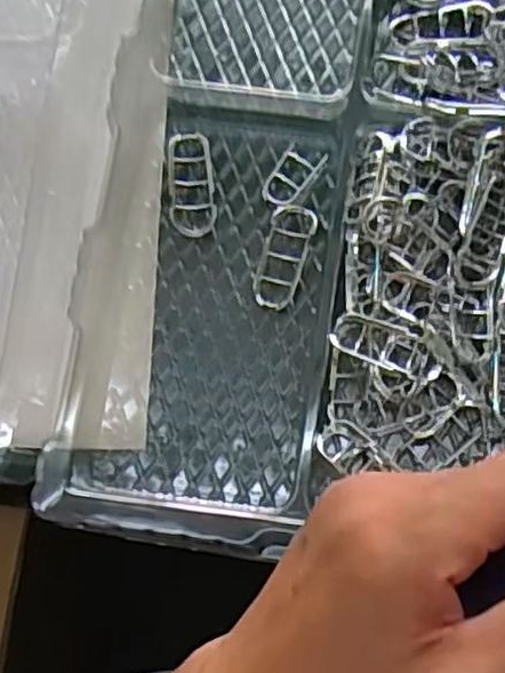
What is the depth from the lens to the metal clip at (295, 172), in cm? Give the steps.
Edge pixels: (310, 151), (275, 207)
Real span parallel to the image plane: about 3.3 cm
Span in the image = sqrt((310 - 275)^2 + (207 - 151)^2) = 66 px
Focal length: about 770 px
Distance = focal length * real span / span in the image = 770 * 3.3 / 66 = 38.5 cm
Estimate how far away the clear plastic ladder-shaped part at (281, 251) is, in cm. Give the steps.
Edge pixels: (300, 205), (266, 309)
Real span parallel to the image plane: about 5.3 cm
Span in the image = sqrt((300 - 266)^2 + (309 - 205)^2) = 109 px
Distance = focal length * real span / span in the image = 770 * 5.3 / 109 = 37.4 cm
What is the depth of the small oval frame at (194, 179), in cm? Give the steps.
Edge pixels: (190, 132), (192, 239)
Real span parallel to the image plane: about 5.3 cm
Span in the image = sqrt((192 - 190)^2 + (239 - 132)^2) = 107 px
Distance = focal length * real span / span in the image = 770 * 5.3 / 107 = 38.1 cm
